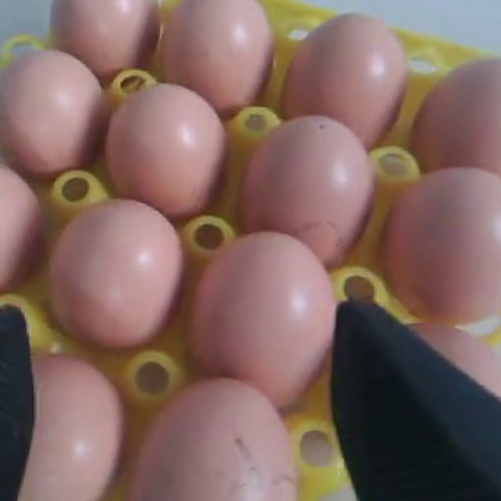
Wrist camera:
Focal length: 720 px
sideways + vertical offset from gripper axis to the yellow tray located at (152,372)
Left by 0.2 in, then down by 2.3 in.
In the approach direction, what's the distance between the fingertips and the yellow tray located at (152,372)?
3.0 in.
